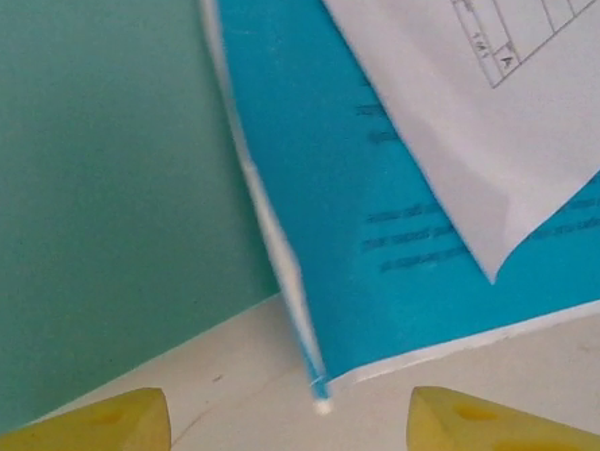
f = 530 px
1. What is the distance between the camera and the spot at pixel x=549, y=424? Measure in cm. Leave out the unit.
7.6
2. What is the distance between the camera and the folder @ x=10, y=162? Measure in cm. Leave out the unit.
10.1
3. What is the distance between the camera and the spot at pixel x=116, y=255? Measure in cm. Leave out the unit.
11.3
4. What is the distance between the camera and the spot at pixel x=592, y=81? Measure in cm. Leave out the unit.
15.7
